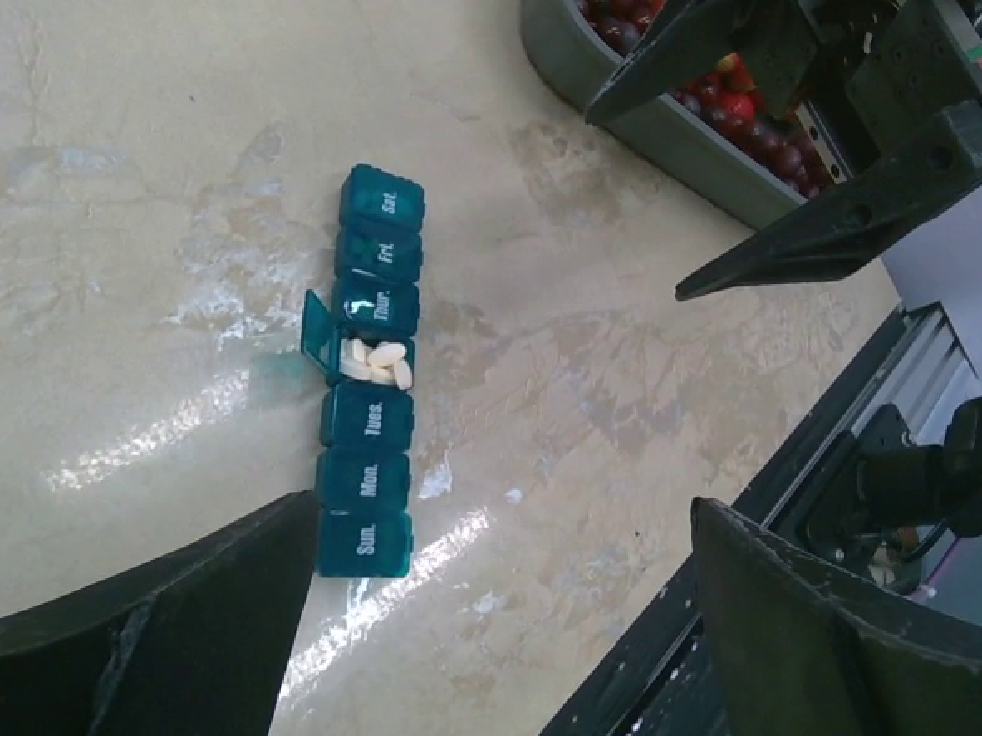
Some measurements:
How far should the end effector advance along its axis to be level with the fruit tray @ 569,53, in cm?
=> 35.2
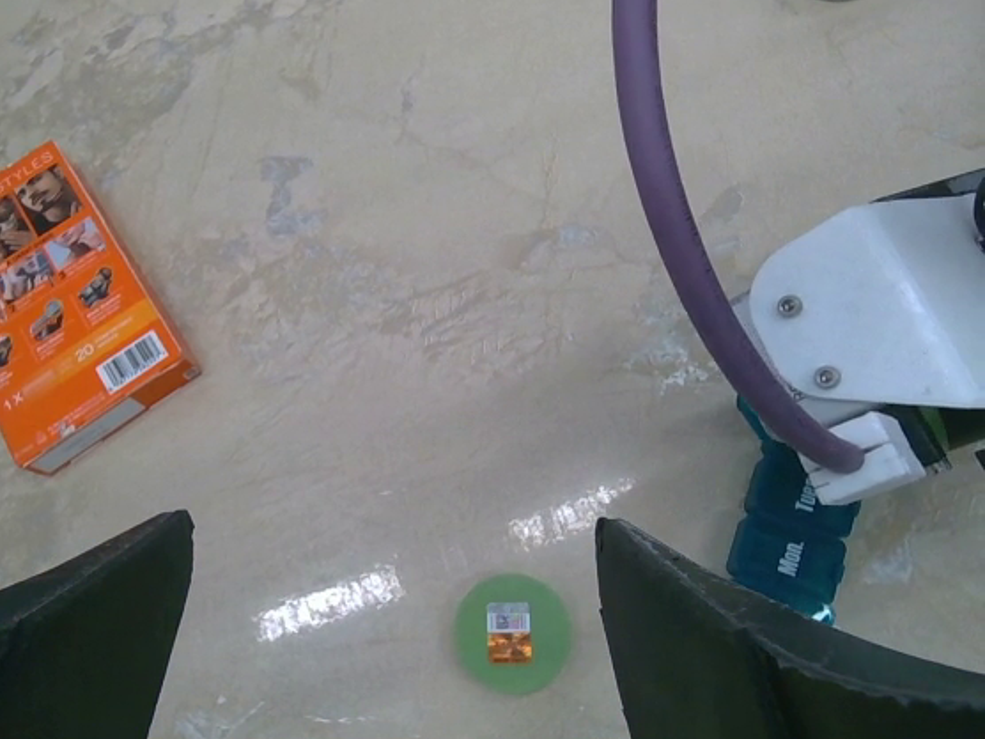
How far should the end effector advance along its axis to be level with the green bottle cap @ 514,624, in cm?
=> 4.8
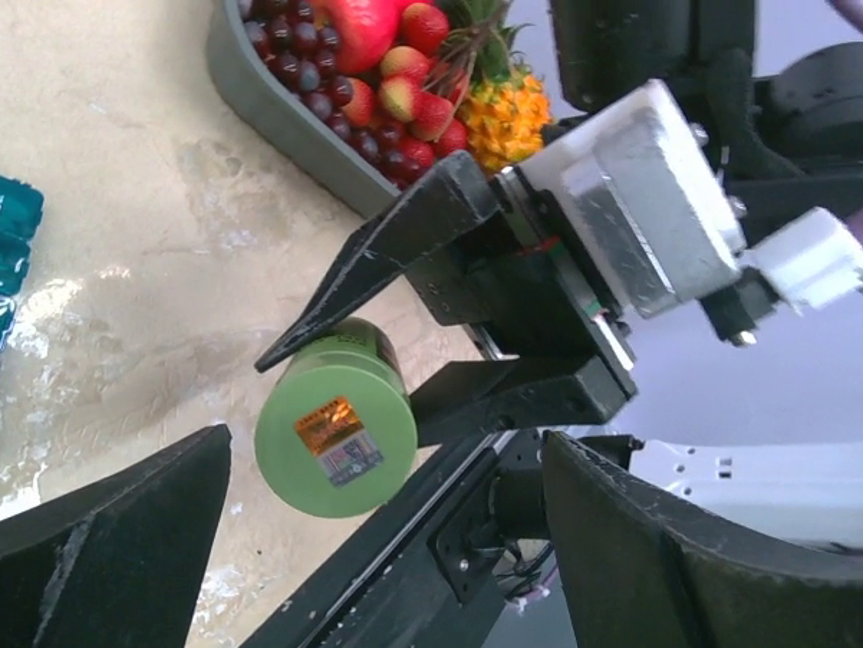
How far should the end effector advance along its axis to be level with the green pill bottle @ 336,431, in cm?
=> 1.5
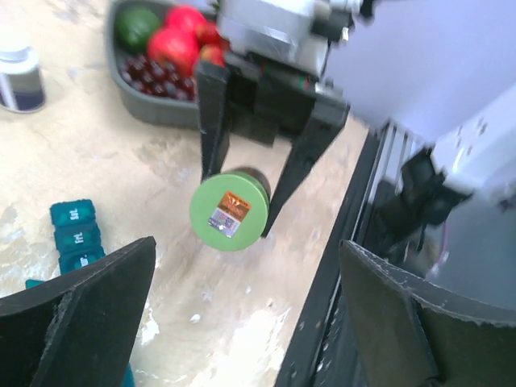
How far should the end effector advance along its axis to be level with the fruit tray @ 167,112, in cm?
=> 28.9
